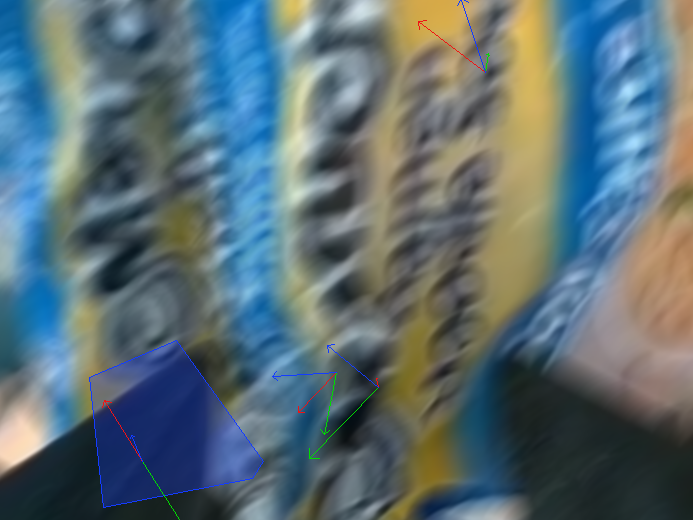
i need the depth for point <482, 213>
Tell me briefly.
The estimated depth of point <482, 213> from the camera is 9.4 cm.
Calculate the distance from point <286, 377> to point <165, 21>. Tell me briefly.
Measured in 3D, the distance from point <286, 377> to point <165, 21> is 4.7 cm.
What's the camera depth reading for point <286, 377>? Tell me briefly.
Looking through the camera, point <286, 377> is about 9.1 cm away.
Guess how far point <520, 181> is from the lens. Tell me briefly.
The depth of point <520, 181> is 9.4 cm.
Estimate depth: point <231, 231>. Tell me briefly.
In this image, the depth of point <231, 231> is roughly 8.7 cm.
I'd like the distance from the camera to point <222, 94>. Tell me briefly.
Along the camera's viewing axis, point <222, 94> is 8.2 cm out.
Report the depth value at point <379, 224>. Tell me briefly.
From where the picture was taken, point <379, 224> is about 8.7 cm away.
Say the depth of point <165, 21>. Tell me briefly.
Point <165, 21> lies at roughly 9.0 cm from the camera.
